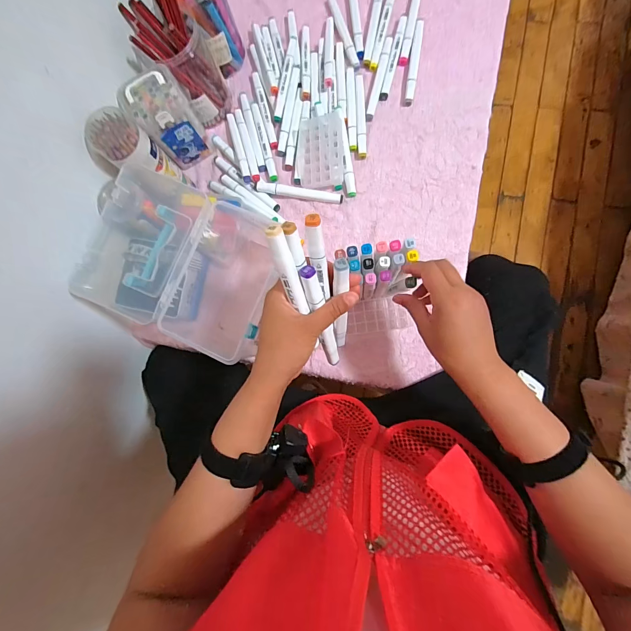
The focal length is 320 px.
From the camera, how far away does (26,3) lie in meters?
0.36

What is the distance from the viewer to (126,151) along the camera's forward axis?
0.43m

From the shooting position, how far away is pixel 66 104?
16.68 inches

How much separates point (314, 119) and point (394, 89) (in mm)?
152

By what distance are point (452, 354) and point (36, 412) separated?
557 mm

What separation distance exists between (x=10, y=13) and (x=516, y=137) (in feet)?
3.90

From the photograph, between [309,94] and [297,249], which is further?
[309,94]

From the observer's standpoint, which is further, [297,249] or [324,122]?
[324,122]

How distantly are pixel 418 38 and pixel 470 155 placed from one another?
0.23m

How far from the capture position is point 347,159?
0.55 metres

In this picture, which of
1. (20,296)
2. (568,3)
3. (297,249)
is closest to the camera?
(297,249)

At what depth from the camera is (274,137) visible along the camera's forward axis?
57.9 cm

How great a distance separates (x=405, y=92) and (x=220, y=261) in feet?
1.42

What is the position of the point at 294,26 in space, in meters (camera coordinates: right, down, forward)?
(-0.040, -0.534, 0.594)

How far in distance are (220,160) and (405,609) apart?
0.64m

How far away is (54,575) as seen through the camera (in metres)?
0.49

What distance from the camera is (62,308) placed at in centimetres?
46.5

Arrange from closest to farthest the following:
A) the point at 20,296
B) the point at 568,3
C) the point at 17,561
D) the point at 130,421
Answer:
1. the point at 20,296
2. the point at 17,561
3. the point at 130,421
4. the point at 568,3

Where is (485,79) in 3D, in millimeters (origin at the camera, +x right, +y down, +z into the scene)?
(288, -401, 546)

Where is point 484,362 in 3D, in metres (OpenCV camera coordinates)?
(0.174, 0.048, 0.332)

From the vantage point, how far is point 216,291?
1.867ft

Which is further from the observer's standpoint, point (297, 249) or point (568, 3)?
point (568, 3)

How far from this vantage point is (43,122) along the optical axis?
15.79 inches
